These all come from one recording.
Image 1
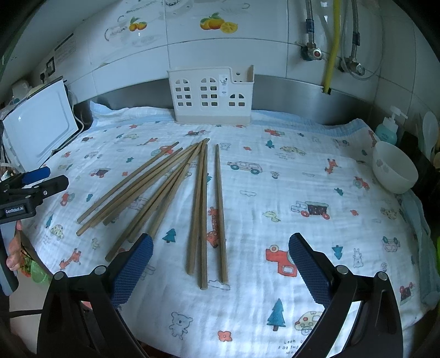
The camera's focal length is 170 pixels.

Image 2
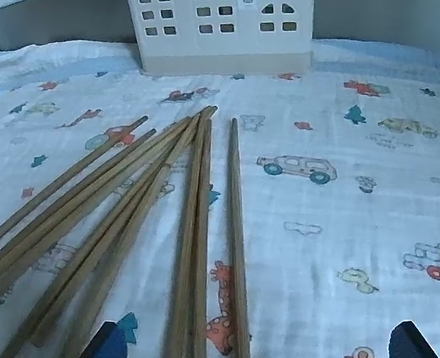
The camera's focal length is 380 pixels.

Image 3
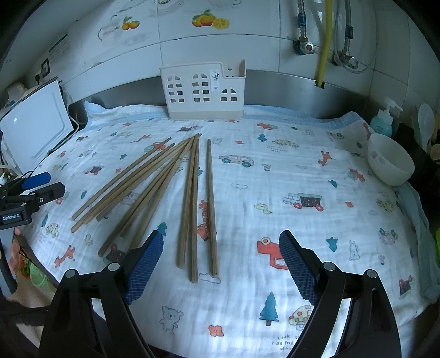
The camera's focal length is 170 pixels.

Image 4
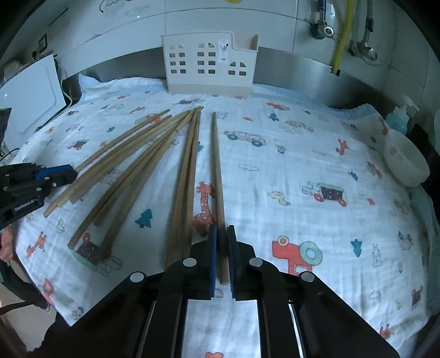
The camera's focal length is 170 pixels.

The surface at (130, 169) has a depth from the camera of 17 cm.
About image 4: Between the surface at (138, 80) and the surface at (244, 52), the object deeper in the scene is the surface at (138, 80).
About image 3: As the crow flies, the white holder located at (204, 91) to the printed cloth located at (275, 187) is 26 cm.
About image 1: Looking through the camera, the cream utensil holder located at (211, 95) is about 33 cm away.
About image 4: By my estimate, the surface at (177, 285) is 6 cm from the camera.
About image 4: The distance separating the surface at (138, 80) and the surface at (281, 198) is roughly 46 cm.
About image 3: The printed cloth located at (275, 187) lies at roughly 22 cm from the camera.
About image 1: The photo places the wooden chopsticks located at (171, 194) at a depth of 22 cm.
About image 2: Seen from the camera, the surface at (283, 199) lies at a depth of 24 cm.
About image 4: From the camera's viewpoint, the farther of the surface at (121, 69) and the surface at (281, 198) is the surface at (121, 69).
